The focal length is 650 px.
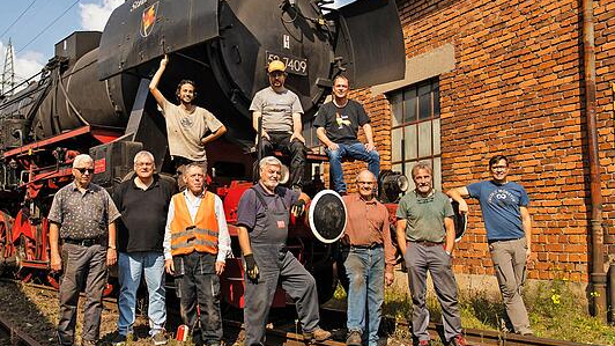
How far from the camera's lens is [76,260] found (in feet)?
18.3

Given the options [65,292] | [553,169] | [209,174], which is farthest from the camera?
[553,169]

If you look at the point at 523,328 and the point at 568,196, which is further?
the point at 568,196

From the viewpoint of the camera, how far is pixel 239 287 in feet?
19.2

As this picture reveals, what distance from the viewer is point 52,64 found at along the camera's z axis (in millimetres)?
9596

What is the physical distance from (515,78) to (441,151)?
1609 mm

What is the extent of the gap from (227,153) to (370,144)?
62.7 inches

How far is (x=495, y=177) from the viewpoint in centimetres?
655

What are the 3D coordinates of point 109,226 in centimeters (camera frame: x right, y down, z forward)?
(-179, 48, 573)

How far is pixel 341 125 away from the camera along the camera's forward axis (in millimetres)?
6265

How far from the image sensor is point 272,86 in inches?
240

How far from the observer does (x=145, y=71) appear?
6467 millimetres

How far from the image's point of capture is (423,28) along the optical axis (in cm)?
1011

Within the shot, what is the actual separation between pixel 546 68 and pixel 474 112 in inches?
48.2

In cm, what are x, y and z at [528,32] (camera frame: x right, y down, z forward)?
(277, -176, 833)

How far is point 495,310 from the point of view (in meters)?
7.47

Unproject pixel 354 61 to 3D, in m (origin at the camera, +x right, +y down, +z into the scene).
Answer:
(0.52, -1.24, 7.26)

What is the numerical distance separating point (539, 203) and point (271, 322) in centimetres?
359

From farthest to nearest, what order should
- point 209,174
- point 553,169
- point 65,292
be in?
point 553,169 > point 209,174 > point 65,292

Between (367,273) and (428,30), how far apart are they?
5447 millimetres

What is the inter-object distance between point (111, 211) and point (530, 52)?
5.53 meters

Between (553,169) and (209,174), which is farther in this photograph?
(553,169)
